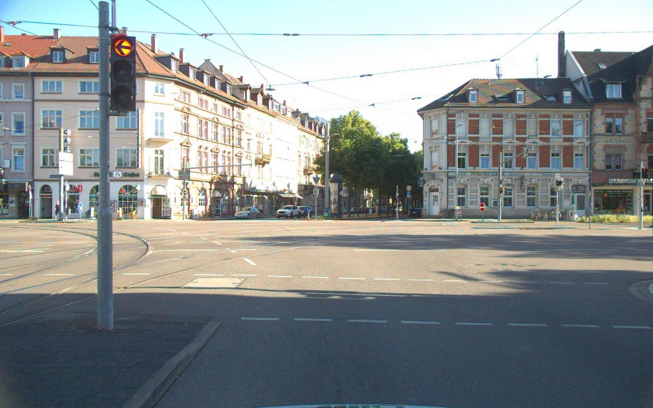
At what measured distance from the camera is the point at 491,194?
57969 mm

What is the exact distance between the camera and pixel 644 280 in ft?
37.0

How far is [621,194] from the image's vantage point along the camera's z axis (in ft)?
191

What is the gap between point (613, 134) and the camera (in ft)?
191

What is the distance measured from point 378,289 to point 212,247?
896 cm

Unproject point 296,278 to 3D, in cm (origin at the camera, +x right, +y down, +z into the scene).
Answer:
(-67, 140, 1041)

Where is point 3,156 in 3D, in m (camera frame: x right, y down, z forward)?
(-33.98, -4.40, 56.92)

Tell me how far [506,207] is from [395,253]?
45262mm

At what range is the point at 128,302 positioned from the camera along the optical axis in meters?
7.77

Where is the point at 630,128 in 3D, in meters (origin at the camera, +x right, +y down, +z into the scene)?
(31.70, -7.35, 58.24)

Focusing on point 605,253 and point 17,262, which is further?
point 605,253

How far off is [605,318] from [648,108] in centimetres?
5925

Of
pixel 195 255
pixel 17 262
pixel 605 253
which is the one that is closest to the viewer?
pixel 17 262

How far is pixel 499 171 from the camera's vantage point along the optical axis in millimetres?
52971

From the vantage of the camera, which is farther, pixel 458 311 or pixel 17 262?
pixel 17 262

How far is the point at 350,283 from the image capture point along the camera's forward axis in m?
10.1

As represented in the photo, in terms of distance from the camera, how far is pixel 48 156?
57134mm

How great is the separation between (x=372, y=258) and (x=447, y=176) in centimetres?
4514

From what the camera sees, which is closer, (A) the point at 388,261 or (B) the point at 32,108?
(A) the point at 388,261

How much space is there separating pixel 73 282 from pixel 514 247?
13.6 meters

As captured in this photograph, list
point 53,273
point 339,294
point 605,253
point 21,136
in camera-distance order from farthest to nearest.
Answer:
point 21,136 → point 605,253 → point 53,273 → point 339,294

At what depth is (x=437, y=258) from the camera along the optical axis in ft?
48.2

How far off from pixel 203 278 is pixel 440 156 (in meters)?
50.4
